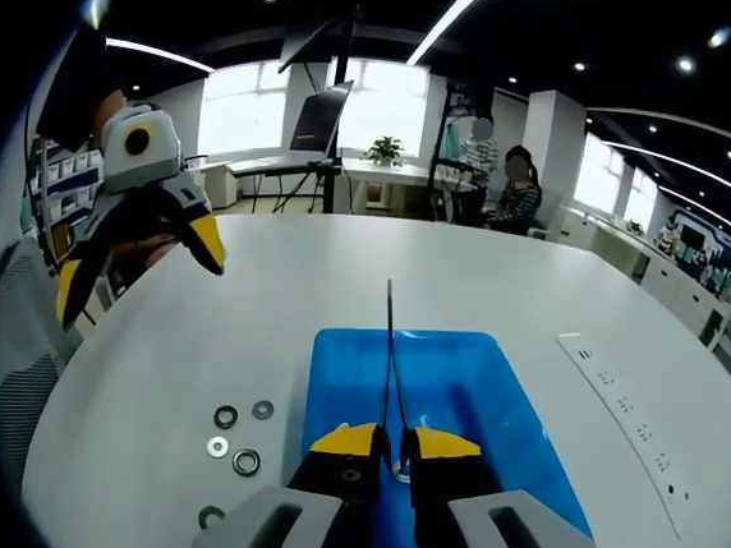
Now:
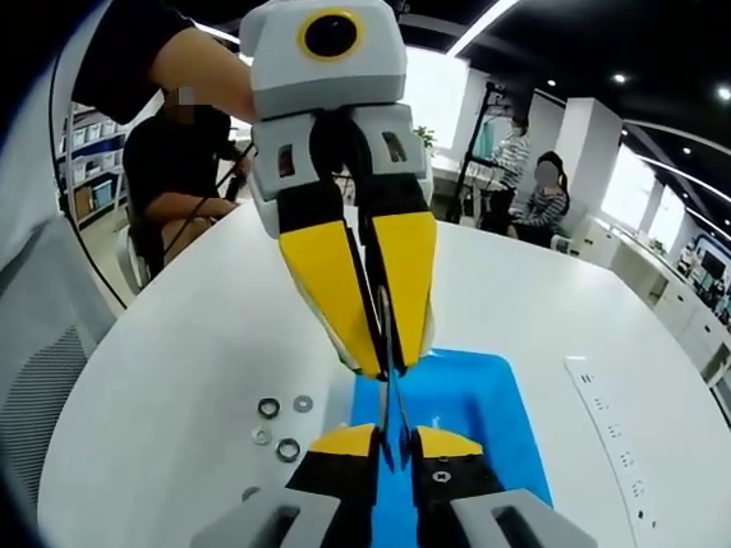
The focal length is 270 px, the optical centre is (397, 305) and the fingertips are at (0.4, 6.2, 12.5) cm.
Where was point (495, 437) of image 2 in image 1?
[491, 423]
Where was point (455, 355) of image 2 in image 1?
[435, 336]
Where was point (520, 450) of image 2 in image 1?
[524, 433]
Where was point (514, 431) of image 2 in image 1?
[513, 412]
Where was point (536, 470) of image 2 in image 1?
[546, 453]
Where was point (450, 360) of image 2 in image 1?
[430, 342]
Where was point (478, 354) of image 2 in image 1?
[460, 333]
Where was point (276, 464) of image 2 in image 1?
[234, 477]
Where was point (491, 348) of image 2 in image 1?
[475, 330]
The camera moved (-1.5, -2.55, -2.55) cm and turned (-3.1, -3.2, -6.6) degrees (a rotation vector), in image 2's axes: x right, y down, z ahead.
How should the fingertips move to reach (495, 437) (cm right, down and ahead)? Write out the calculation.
In image 1: (491, 423)
Lens distortion: too large to triangulate
Depth ≈ 18.6 cm
Right of the camera ≈ 7.7 cm
Down from the camera ≈ 10.5 cm
From the fingertips = (right, down, depth) - fingertips = (7.7, 10.5, 18.6) - (0.4, 6.2, 12.5) = (7.3, 4.3, 6.1) cm
Between the fingers? no
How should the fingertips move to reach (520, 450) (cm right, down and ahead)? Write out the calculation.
In image 1: (524, 433)
Lens distortion: too large to triangulate
Depth ≈ 15.4 cm
Right of the camera ≈ 8.6 cm
Down from the camera ≈ 10.1 cm
From the fingertips = (right, down, depth) - fingertips = (8.6, 10.1, 15.4) - (0.4, 6.2, 12.5) = (8.2, 3.9, 2.9) cm
Between the fingers? no
